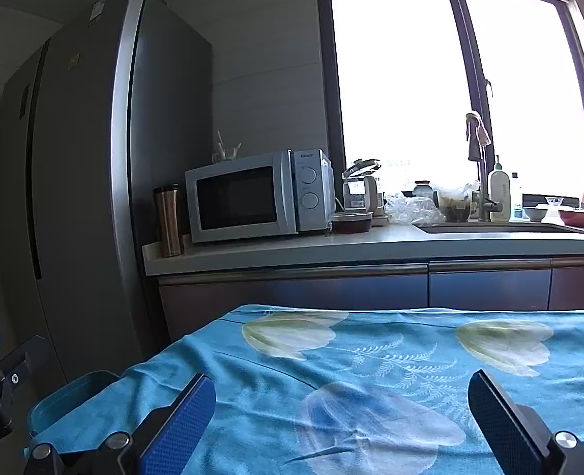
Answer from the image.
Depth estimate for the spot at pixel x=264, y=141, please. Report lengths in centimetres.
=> Depth: 128.4 centimetres.
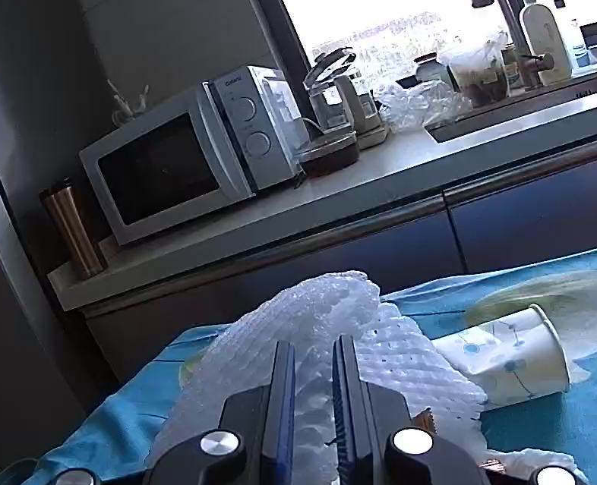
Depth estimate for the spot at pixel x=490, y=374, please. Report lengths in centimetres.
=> Depth: 23.9 centimetres.
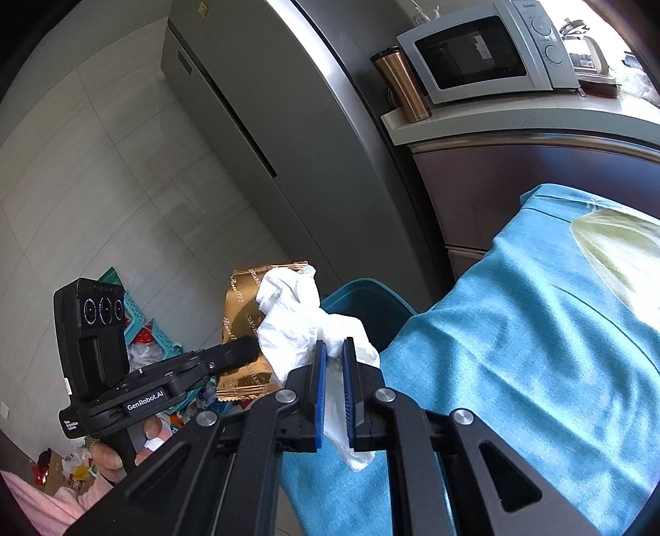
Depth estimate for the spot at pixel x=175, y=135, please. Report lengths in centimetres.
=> Depth: 95.2 centimetres.
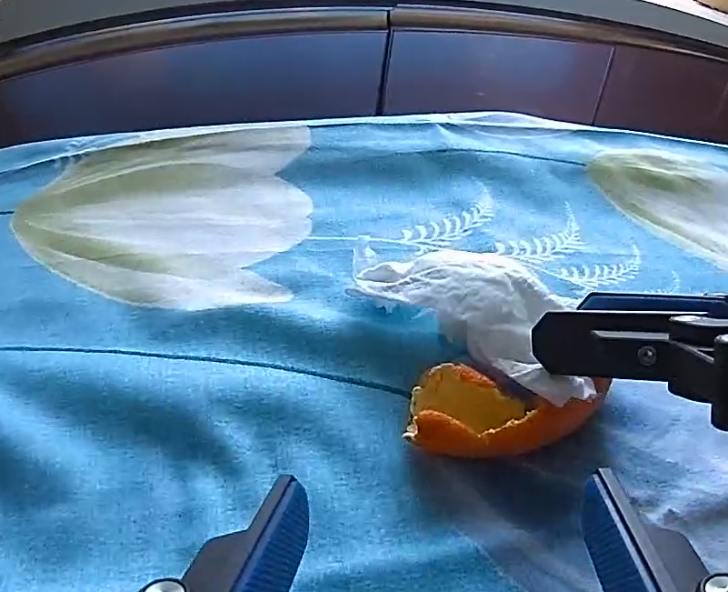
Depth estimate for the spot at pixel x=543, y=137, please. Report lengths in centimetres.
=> Depth: 32.9 centimetres.
